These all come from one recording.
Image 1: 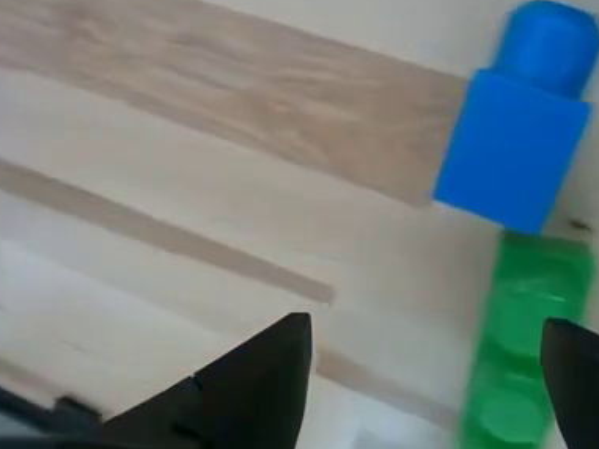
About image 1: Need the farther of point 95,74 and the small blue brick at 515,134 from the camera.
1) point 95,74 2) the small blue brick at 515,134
1
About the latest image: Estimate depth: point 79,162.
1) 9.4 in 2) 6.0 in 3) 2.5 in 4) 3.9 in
1
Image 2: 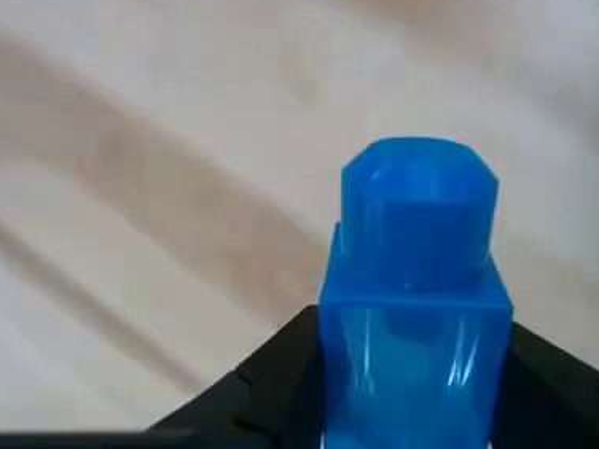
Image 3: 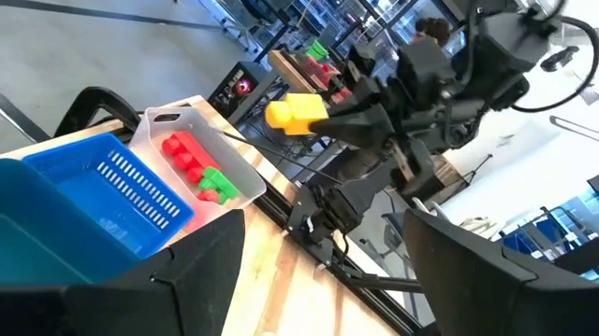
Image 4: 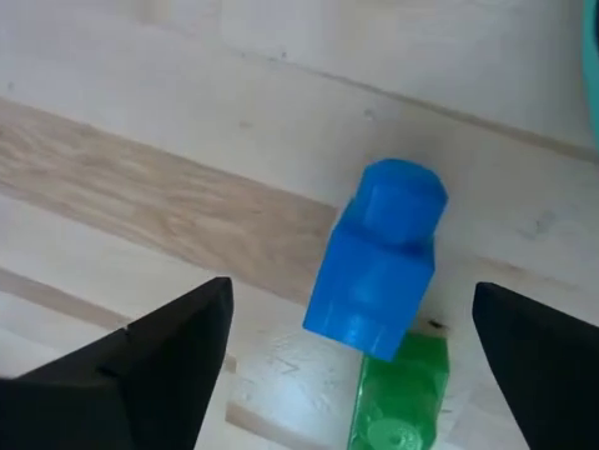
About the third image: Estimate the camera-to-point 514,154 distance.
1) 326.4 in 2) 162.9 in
2
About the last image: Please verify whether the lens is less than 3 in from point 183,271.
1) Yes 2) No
2
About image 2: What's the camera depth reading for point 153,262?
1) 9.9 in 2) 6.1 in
1
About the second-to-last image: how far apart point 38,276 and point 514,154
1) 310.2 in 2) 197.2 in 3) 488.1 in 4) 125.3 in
2
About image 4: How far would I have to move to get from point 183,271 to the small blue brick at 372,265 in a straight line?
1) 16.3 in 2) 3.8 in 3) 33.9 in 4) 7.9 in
2
